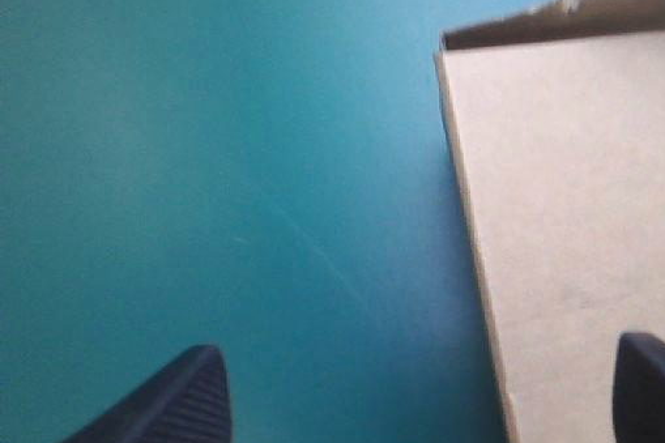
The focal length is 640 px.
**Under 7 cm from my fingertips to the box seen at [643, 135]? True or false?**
false

